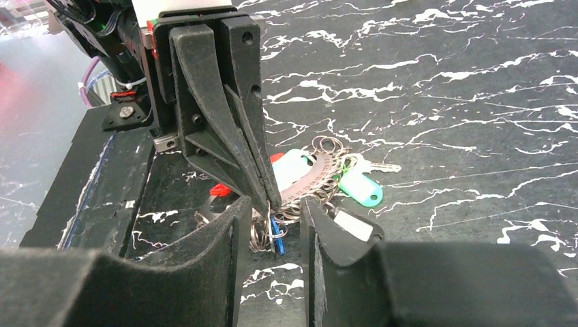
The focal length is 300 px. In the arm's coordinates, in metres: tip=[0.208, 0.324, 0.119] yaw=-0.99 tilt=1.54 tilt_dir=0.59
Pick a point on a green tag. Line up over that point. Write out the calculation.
Green tag: at (362, 189)
Going straight down, the gripper lands at: (304, 270)
Gap right in the image: about 0.055 m
Gap up in the image: about 0.066 m
Image right, in the arm's axes = (cos(yaw), sin(yaw)) = (cos(-0.99), sin(-0.99)) = (0.549, -0.836)
Image up, in the arm's axes = (-sin(yaw), cos(yaw)) = (0.836, 0.549)
Move = gap right * image right + gap up * image up = 0.055 * (0.549, -0.836) + 0.066 * (0.836, 0.549) = (0.085, -0.010) m
New position = tip + move = (0.208, 0.324) + (0.085, -0.010) = (0.293, 0.314) m
Length of the move = sqrt(0.085^2 + (-0.010)^2) = 0.086 m
Lined up already (within 0.02 m)? 0.086 >= 0.02, so no
